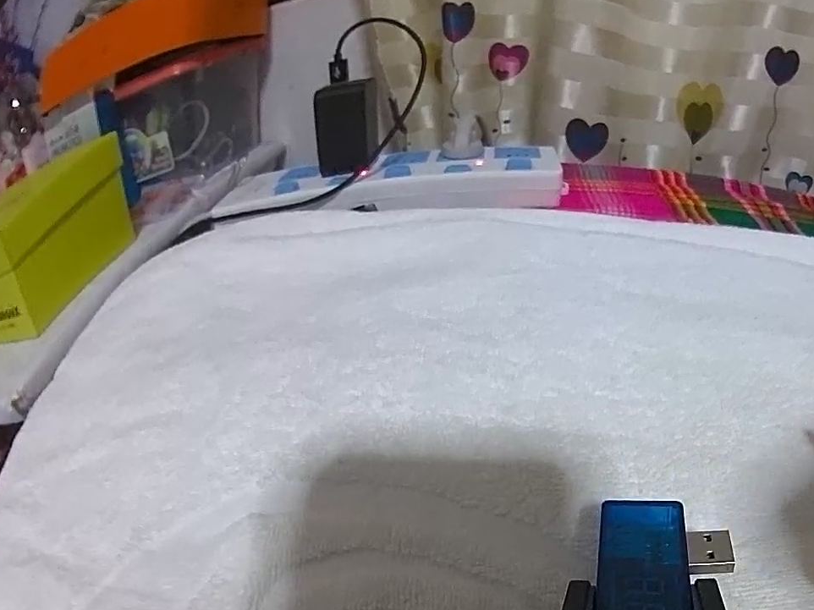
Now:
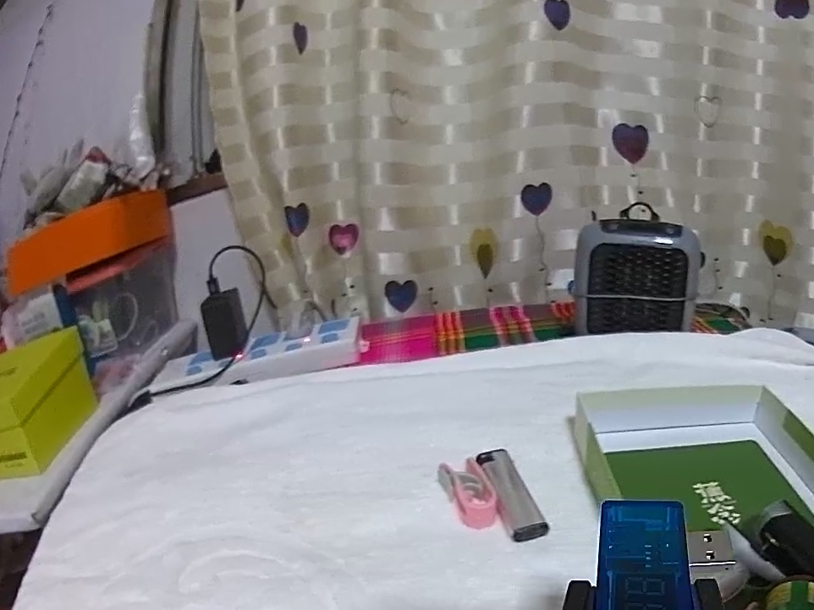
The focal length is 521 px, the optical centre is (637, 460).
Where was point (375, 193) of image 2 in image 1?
[577, 4]
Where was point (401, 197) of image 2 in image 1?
[610, 18]
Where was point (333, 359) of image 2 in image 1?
[522, 195]
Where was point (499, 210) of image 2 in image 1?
[730, 65]
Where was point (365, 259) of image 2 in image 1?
[536, 88]
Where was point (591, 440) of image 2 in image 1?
out of view
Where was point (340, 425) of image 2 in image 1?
[586, 298]
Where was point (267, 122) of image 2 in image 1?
out of view
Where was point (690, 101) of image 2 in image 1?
out of view
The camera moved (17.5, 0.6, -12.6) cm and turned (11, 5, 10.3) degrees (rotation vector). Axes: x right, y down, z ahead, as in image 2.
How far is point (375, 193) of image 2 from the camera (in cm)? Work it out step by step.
Same point in image 1: (577, 4)
Lens distortion: too large to triangulate
Estimated depth ≈ 54.6 cm
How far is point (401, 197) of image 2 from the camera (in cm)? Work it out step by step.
Same point in image 1: (610, 18)
Lens distortion: too large to triangulate
Estimated depth ≈ 57.1 cm
